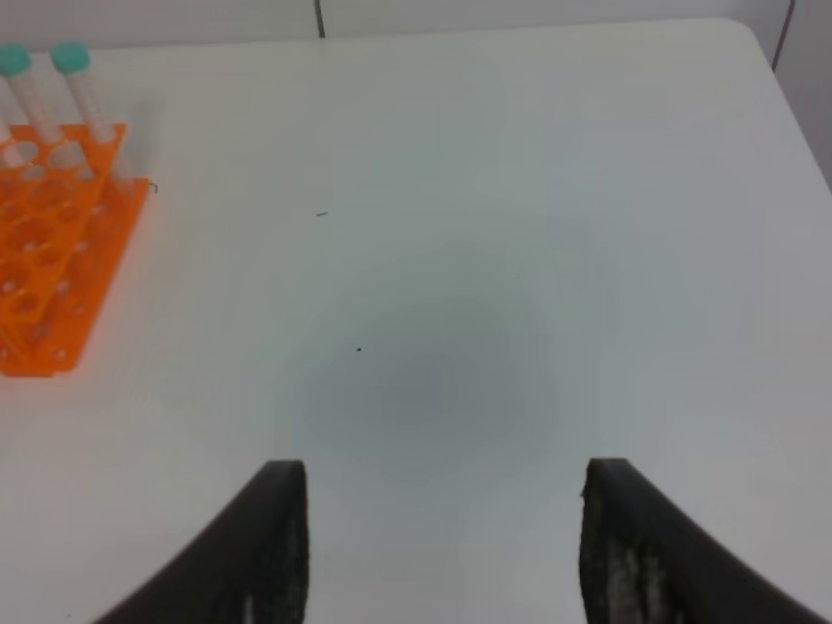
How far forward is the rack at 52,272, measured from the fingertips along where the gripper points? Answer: Close to 0.325 metres.
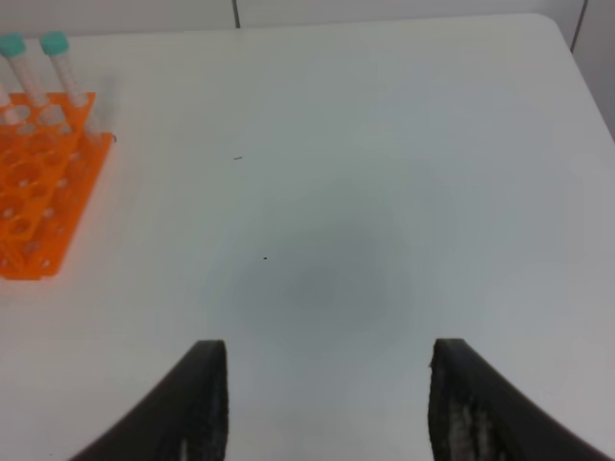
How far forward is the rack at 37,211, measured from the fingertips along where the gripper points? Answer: Close to 0.316 metres.
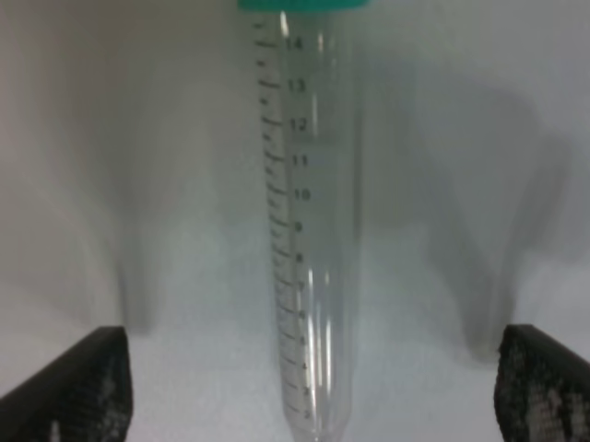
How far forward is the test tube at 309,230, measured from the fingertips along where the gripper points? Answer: Close to 0.009 metres.
